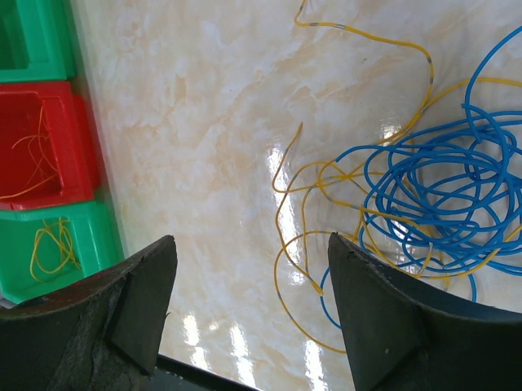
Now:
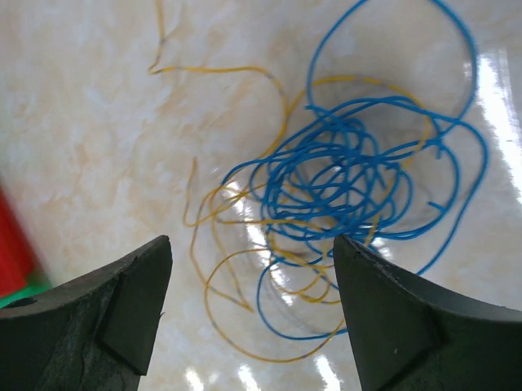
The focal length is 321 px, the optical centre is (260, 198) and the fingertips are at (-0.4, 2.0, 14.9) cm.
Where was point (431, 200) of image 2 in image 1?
out of view
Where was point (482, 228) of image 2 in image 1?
out of view
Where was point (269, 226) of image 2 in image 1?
[370, 217]
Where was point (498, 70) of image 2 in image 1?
out of view
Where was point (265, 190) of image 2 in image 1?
[380, 179]
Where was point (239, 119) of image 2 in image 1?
[367, 97]
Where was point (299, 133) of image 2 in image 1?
[432, 129]
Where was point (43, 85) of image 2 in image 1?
[161, 9]
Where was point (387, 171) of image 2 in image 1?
out of view
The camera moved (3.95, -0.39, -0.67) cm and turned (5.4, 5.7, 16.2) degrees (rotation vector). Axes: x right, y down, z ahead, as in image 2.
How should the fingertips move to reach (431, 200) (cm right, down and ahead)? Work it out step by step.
Same point in image 1: out of view, so can't triangulate
Depth ~ 16.6 cm
Right of the camera = (x - centre x) * depth / focal length = (431 - 260) * 16.6 / 321 = 8.8 cm
Down from the camera = (y - centre y) * depth / focal length = (200 - 198) * 16.6 / 321 = 0.1 cm
From the fingertips = (right, down, depth) - fingertips = (8.8, 0.1, 16.6) - (-0.4, 2.0, 14.9) = (9.2, -1.9, 1.7) cm
Between the fingers? no
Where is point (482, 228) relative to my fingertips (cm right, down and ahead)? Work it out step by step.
Same point in image 1: out of view, so can't triangulate
Depth ~ 16.0 cm
Right of the camera = (x - centre x) * depth / focal length = (482 - 260) * 16.0 / 321 = 11.1 cm
Down from the camera = (y - centre y) * depth / focal length = (228 - 198) * 16.0 / 321 = 1.5 cm
From the fingertips = (right, down, depth) - fingertips = (11.1, 1.5, 16.0) - (-0.4, 2.0, 14.9) = (11.5, -0.5, 1.1) cm
Between the fingers? no
